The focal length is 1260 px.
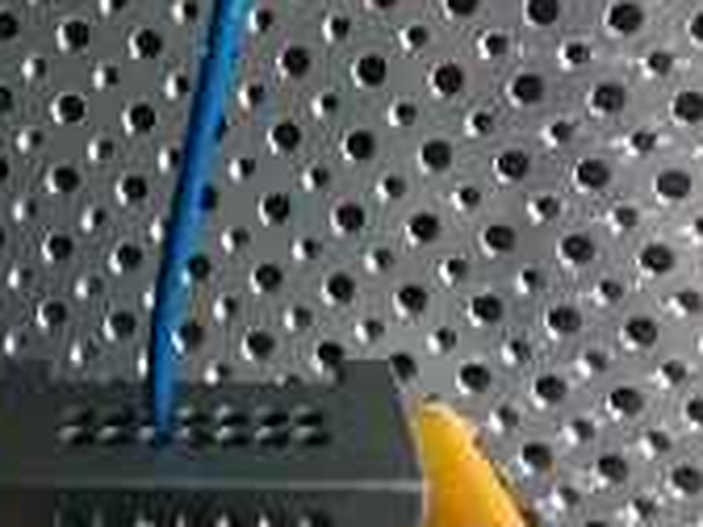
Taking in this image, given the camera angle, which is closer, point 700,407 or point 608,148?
point 608,148

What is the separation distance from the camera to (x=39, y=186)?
0.344 metres

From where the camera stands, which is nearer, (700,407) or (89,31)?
(89,31)

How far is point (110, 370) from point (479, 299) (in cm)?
10.6

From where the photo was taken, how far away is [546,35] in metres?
0.330

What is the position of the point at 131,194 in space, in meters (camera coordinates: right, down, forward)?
(-0.061, -0.019, 0.348)

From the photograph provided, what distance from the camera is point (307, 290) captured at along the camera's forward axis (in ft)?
1.151

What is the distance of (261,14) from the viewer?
1.098ft

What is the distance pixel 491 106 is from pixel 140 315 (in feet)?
0.368

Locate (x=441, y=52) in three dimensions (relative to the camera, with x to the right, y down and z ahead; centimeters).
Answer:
(2.3, -5.5, 33.2)

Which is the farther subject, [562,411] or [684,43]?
[562,411]

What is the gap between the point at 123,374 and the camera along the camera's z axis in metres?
0.360

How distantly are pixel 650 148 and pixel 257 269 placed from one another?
108 millimetres

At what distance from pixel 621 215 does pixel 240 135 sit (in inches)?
4.04

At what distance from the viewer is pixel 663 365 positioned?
1.162 ft

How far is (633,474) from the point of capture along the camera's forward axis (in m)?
0.363

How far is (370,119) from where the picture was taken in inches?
13.28

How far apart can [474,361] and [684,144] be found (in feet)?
0.257

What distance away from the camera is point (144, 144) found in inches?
13.41

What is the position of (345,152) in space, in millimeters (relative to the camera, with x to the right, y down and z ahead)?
(-2, -30, 341)
